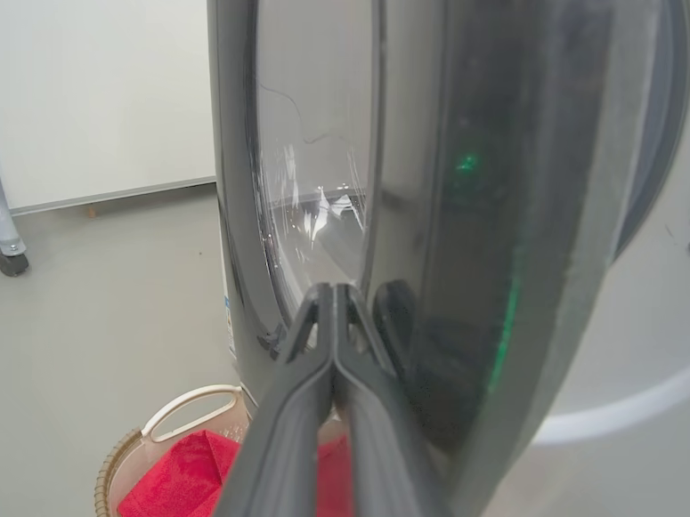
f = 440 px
* **depth of the surface at column 136, row 228:** 1.234 metres
* **camera range to the surface at column 46, row 77:** 0.975 metres
* **which farther the surface at column 4, row 490 vs the surface at column 133, row 373:** the surface at column 133, row 373
* **the surface at column 137, row 50 z distance from camera:** 1.051 metres
* **viewer distance to the surface at column 20, row 181:** 1.005 metres
